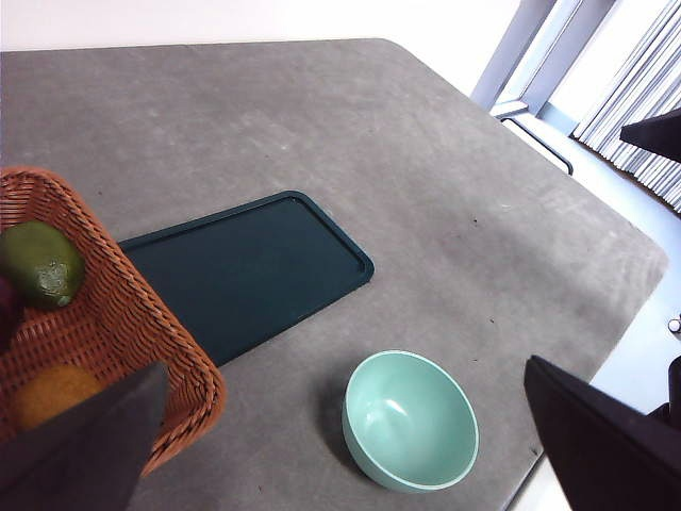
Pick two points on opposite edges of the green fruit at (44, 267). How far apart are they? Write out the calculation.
True size ≈ 7.4 cm
Edge pixels: (11, 227), (71, 299)
Size in pixels = √((71 - 11)² + (299 - 227)²) = 94 px
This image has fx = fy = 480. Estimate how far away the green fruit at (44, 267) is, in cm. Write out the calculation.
Depth = focal length × true size / size in pixels = 480 × 7.4 / 94 = 37.8 cm
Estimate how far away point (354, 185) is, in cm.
69.6
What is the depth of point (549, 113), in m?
3.344
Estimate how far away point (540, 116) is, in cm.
339.1
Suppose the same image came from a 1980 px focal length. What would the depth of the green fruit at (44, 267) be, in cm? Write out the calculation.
Depth = focal length × true size / size in pixels = 1980 × 7.4 / 94 = 155.9 cm
